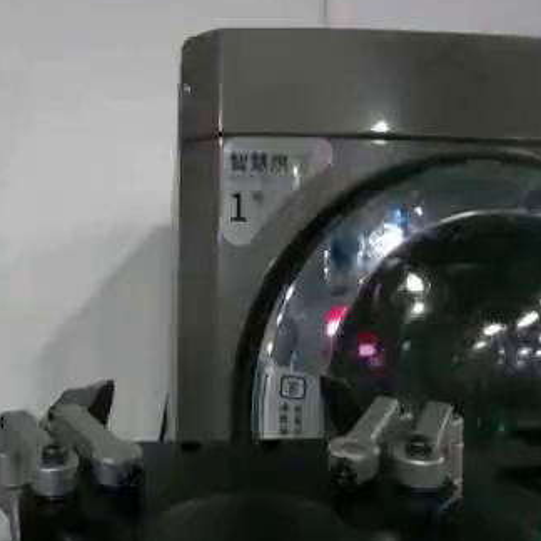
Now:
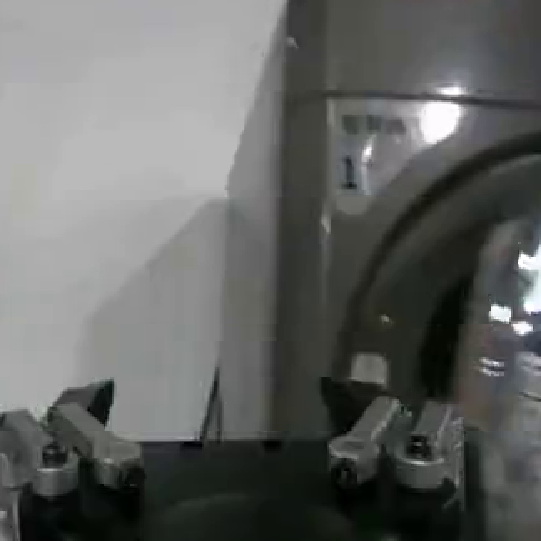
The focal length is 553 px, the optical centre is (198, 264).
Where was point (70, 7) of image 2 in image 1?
[15, 45]
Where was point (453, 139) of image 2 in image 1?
[335, 171]
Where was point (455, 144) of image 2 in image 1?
[337, 175]
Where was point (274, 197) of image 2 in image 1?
[177, 232]
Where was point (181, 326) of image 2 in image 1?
[133, 350]
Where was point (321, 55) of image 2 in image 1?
[213, 99]
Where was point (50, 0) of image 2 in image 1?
out of view
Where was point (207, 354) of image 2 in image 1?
[161, 376]
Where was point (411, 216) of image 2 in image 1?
[299, 244]
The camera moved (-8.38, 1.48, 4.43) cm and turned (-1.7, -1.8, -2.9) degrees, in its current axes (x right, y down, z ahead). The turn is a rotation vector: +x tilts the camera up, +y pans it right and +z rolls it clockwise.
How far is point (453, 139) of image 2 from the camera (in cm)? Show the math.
Same point in image 1: (335, 171)
Lens distortion: small
Corrected for the turn = (335, 171) rotated by (1.7, 1.8, 2.9) degrees = (359, 161)
Shift in x = 359 - 453 = -94 px
Pixels from centre = 359 - 198 = 161 px
Depth = (focal length × move right - pixels from centre × move ahead) / shift = (553 × (-8.38) - 161 × 4.43) / (-94) = (-4634.14 - 713.23) / (-94) = -5347.37 / (-94) = 56.9 cm
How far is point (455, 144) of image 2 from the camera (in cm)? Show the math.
Same point in image 1: (337, 175)
Lens distortion: small
Corrected for the turn = (337, 175) rotated by (1.7, 1.8, 2.9) degrees = (361, 165)
Shift in x = 361 - 455 = -94 px
Pixels from centre = 361 - 198 = 163 px
Depth = (focal length × move right - pixels from centre × move ahead) / shift = (553 × (-8.38) - 163 × 4.43) / (-94) = (-4634.14 - 722.09) / (-94) = -5356.23 / (-94) = 57.0 cm
